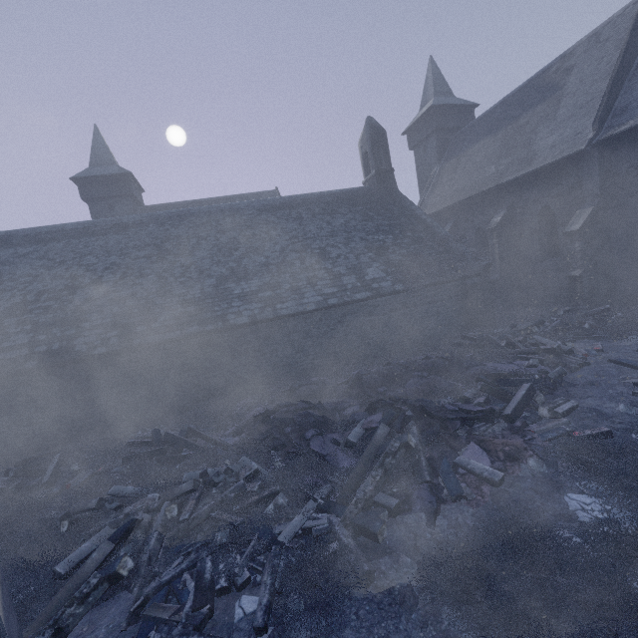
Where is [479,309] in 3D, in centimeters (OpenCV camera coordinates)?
(735, -43, 1455)

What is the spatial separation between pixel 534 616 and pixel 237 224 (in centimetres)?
1682

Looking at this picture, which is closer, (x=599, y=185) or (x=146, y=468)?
(x=146, y=468)

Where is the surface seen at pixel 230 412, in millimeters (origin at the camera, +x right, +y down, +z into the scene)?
(-2744, 2899, 9922)

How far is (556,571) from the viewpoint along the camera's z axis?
139 inches

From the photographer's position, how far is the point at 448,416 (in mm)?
6773

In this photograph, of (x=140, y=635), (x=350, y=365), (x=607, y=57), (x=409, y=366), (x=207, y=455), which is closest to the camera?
(x=140, y=635)

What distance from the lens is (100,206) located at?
2578cm

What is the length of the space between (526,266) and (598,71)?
8.87 meters

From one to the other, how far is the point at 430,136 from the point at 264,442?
27477mm

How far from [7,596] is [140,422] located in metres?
9.21

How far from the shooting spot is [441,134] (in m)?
25.5

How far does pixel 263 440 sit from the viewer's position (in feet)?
25.3

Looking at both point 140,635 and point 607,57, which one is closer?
point 140,635

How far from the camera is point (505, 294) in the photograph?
17641 millimetres

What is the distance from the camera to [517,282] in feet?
58.4

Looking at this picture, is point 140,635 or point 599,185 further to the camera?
point 599,185

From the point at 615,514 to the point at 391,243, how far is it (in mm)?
13320

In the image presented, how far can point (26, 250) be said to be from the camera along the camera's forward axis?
1474 centimetres

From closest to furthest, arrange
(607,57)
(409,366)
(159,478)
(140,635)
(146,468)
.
1. (140,635)
2. (159,478)
3. (146,468)
4. (409,366)
5. (607,57)

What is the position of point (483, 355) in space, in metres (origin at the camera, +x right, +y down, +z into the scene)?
(5.52, 1.22, 10.67)

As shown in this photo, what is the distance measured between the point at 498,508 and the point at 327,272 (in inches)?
429

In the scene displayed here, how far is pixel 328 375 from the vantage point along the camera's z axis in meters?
12.9
